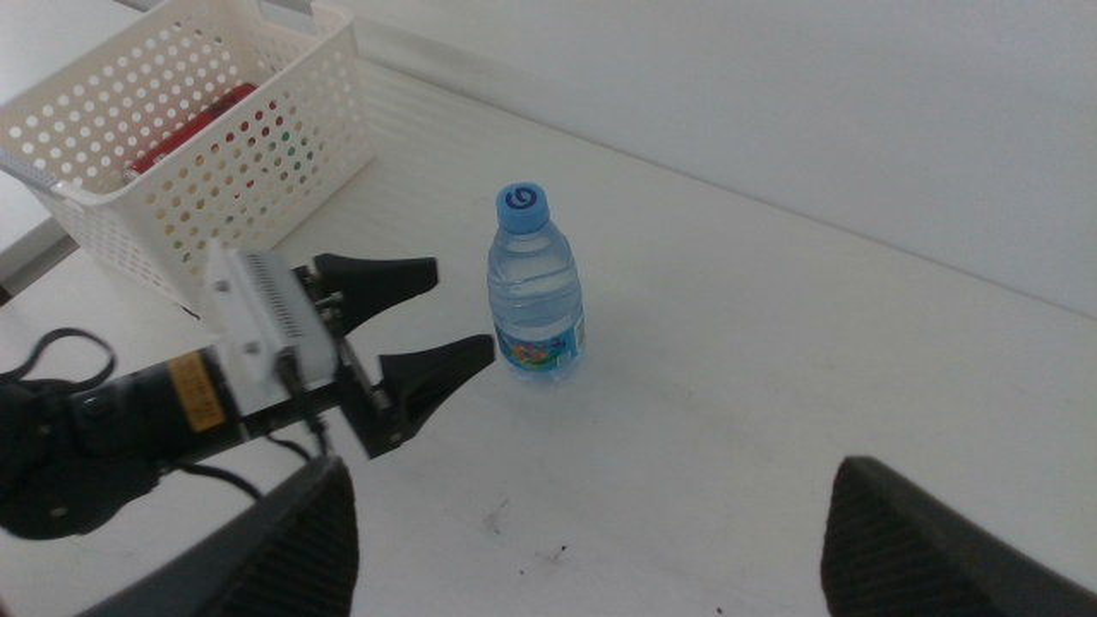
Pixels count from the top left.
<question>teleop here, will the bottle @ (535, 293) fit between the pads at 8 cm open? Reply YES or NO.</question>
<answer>YES</answer>
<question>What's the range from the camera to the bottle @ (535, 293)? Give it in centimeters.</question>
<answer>50.6</answer>
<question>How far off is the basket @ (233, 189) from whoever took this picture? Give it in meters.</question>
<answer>0.611</answer>
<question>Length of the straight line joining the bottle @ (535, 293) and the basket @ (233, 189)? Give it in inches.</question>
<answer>10.8</answer>
